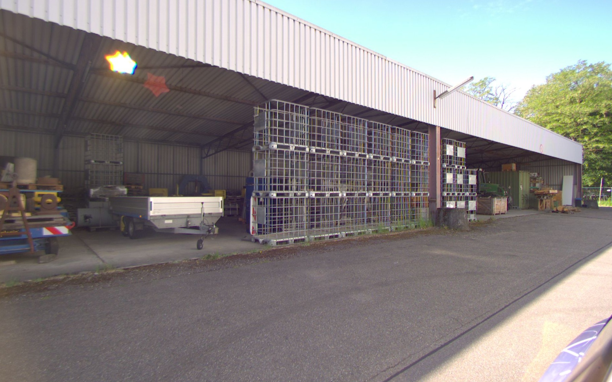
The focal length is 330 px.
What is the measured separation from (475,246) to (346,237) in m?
3.32

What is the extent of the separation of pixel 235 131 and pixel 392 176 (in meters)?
9.42

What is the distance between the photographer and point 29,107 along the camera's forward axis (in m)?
13.5

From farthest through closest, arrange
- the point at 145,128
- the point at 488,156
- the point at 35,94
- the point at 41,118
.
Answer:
the point at 488,156
the point at 145,128
the point at 41,118
the point at 35,94

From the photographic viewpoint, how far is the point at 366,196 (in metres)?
10.2

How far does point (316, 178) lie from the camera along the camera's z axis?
8663 millimetres

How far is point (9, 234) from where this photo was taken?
17.1 feet

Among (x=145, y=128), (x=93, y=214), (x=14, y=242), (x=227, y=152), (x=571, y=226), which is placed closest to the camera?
(x=14, y=242)

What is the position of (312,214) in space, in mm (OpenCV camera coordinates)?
(196, 736, 10750)

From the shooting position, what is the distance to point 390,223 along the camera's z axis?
12034mm

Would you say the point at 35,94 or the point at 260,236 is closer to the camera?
the point at 260,236

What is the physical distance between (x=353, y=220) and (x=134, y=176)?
34.8ft

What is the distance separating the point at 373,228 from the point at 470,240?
274cm

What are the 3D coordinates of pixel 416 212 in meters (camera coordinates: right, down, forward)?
(4.12, 0.77, 12.29)

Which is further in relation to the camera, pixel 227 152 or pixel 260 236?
pixel 227 152

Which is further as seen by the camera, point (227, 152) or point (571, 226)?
point (227, 152)

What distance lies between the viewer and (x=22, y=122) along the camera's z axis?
15360 mm

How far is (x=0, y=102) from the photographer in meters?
12.7

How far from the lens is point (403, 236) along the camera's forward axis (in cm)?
1024

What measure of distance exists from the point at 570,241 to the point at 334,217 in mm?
6722

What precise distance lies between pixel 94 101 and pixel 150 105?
2.00 metres

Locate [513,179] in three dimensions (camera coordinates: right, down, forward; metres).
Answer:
(15.78, -0.80, 25.11)

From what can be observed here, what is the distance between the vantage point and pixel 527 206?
25511 mm
